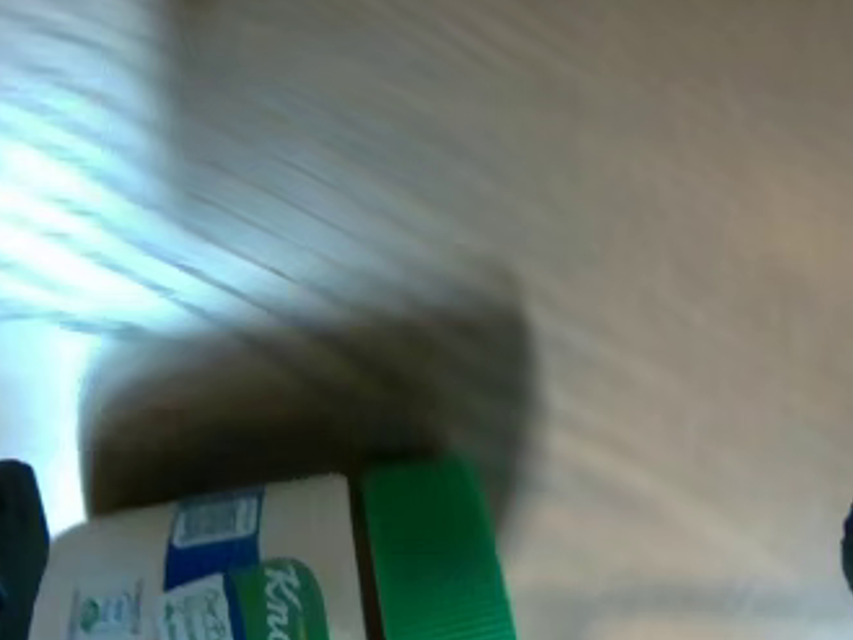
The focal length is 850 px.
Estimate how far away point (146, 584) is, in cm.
13.8
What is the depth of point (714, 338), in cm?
19.8
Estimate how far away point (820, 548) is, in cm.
22.8
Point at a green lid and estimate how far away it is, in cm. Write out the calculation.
Position in the image: (442, 592)
Edge pixels: (376, 585), (499, 562)
Apparent size = sqrt((499 - 376)^2 + (585 - 562)^2) = 125 px
True size ≈ 2.3 cm
Distance = focal length * true size / apparent size = 850 * 2.3 / 125 = 15.6 cm
